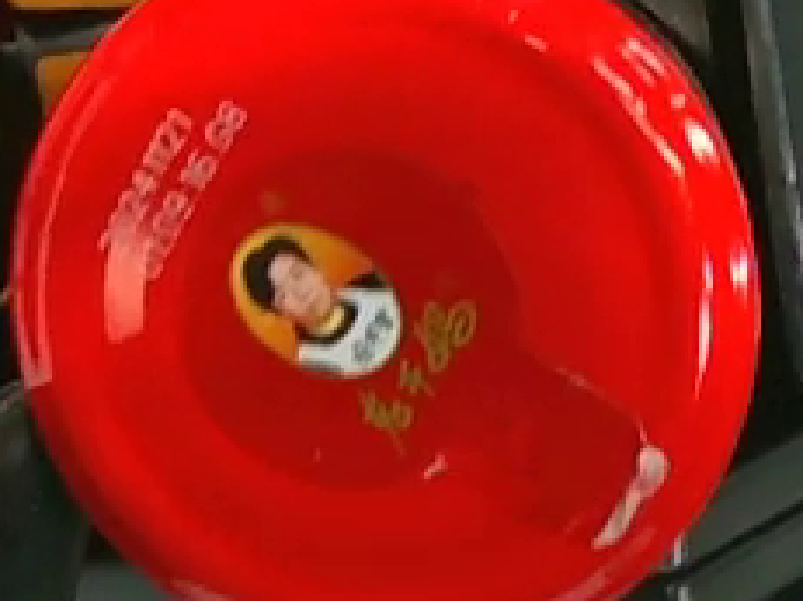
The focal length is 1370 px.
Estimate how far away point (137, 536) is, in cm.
12.3
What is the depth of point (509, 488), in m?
0.12
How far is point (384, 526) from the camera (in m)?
0.12
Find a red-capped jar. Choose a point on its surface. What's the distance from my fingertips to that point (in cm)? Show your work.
Where the fingertips would meet: at (488, 380), depth ≈ 14.9 cm
Red-capped jar: at (387, 276), depth ≈ 11.4 cm
Forward = object depth − fingertip depth = 11.4 − 14.9 = -3.5 cm
Right of the fingertips ≈ -0.8 cm
Down from the fingertips ≈ -1.3 cm
Total distance = √(forward² + right² + down²) = √((-3.5)² + (-0.8)² + (-1.3)²) = 3.8 cm
